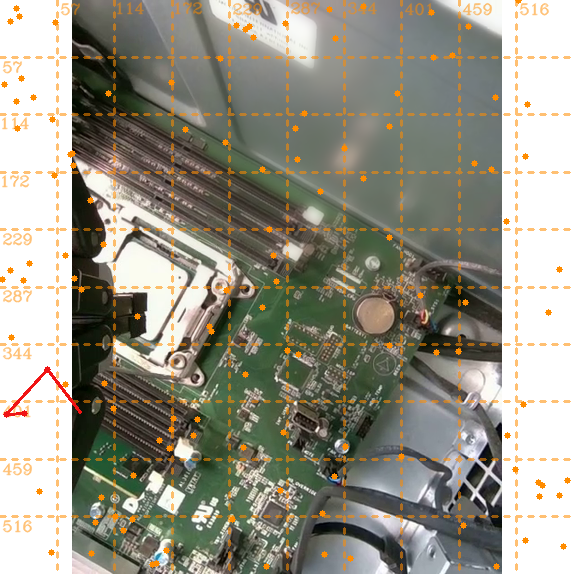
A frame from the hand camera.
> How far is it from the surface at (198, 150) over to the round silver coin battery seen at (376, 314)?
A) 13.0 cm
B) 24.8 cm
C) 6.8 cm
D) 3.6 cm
A
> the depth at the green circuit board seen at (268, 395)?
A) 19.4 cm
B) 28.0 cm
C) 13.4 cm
A
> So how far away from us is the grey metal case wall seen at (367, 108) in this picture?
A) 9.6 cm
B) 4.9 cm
A
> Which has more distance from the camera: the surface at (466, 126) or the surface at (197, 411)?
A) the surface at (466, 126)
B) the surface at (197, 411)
B
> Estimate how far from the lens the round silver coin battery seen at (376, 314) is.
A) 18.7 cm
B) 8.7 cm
A
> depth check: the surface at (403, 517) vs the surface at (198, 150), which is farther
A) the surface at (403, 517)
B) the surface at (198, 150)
B
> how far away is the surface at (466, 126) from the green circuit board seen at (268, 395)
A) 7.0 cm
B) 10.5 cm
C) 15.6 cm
C
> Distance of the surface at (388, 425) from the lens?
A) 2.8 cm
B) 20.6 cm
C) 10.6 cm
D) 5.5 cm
B
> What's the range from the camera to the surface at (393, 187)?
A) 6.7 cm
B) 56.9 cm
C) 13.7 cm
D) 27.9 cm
C
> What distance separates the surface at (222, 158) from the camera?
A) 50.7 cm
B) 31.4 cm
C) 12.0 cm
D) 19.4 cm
D
